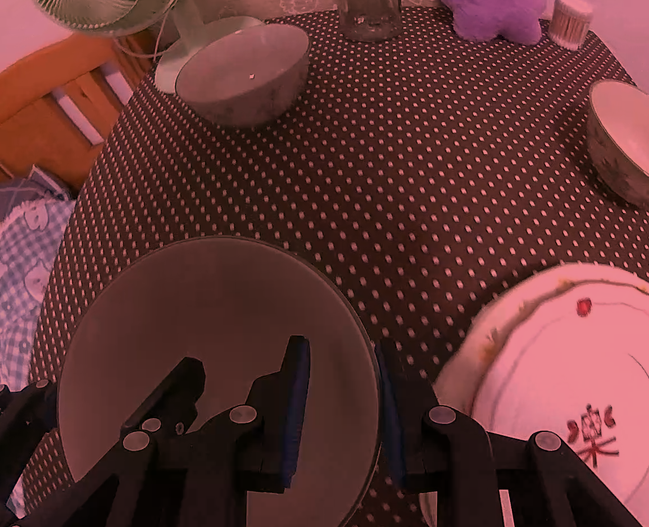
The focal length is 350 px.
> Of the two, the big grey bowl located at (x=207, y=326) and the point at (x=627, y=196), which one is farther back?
Comparing how far the big grey bowl located at (x=207, y=326) and the point at (x=627, y=196) are from the camera, the farther is the point at (x=627, y=196).
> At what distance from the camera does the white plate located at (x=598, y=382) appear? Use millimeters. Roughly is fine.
The white plate located at (x=598, y=382) sits 149 millimeters from the camera.
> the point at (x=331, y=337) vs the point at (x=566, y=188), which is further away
Of the point at (x=331, y=337) and the point at (x=566, y=188), the more remote from the camera is the point at (x=566, y=188).
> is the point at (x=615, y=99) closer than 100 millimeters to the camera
no
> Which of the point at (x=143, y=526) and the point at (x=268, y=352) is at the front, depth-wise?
Between the point at (x=143, y=526) and the point at (x=268, y=352), the one more in the foreground is the point at (x=143, y=526).
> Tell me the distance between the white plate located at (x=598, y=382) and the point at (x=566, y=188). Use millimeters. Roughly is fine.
The Euclidean distance from the white plate located at (x=598, y=382) to the point at (x=566, y=188) measures 162 millimeters.
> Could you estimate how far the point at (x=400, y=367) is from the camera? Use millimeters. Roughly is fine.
The picture puts the point at (x=400, y=367) at a depth of 101 millimeters.
